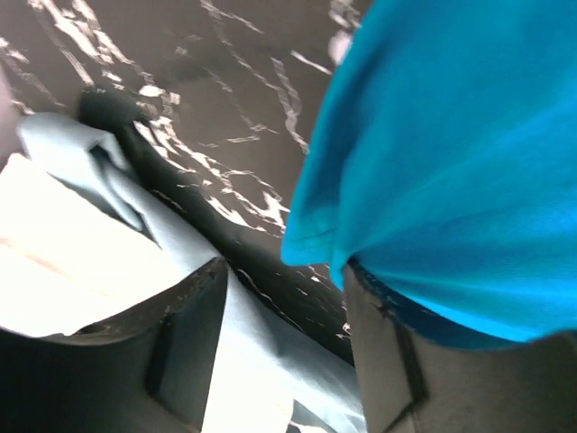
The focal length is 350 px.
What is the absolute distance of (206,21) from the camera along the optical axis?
4.40 inches

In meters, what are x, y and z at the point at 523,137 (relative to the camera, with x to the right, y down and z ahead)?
(0.053, -0.019, 0.079)

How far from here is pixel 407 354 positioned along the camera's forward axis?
7.1 centimetres

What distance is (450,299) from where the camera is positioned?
12.4 cm

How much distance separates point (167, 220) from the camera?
8.64 inches

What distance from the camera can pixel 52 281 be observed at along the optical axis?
10.18 inches

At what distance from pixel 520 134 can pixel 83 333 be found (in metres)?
0.10

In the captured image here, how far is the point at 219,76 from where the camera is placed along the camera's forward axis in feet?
0.41

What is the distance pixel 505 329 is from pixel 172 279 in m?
0.23

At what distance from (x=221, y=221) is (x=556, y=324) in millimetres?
158

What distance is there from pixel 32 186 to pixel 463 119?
26.1 centimetres

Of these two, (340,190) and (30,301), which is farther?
(30,301)

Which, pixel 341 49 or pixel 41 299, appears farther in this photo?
pixel 41 299

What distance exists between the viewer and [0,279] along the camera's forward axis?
9.83 inches

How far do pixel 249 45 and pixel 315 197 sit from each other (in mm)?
54

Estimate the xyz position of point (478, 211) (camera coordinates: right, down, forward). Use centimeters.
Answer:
(5.3, -0.2, 9.8)

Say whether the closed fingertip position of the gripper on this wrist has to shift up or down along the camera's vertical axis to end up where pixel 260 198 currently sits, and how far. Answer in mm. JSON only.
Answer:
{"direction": "up", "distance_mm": 29}

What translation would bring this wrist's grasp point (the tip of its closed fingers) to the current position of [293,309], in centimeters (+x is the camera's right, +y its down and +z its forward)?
(0.4, 3.9, 7.9)

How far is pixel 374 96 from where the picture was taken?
93 mm

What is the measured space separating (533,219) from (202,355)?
9.9 centimetres

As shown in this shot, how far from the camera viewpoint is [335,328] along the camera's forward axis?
21.0cm

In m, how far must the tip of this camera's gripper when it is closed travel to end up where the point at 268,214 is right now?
0.03

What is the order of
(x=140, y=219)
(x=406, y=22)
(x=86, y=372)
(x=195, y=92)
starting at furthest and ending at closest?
(x=140, y=219) > (x=195, y=92) > (x=406, y=22) > (x=86, y=372)

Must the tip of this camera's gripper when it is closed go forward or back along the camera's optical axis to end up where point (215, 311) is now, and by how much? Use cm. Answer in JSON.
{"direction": "back", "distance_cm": 2.6}

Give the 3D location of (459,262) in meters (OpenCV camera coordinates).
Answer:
(0.054, 0.014, 0.112)

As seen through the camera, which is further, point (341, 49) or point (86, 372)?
point (341, 49)

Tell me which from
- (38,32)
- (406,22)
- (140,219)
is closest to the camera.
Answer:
(406,22)
